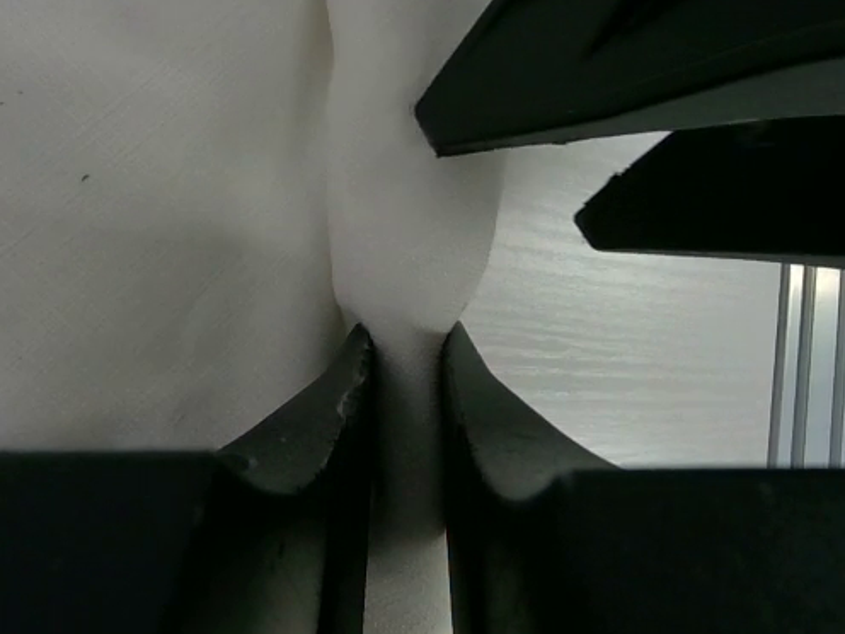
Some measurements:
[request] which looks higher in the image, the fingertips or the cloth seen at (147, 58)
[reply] The cloth seen at (147, 58).
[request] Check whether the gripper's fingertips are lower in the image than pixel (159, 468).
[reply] No.
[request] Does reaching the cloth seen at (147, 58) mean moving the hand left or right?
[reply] Left.
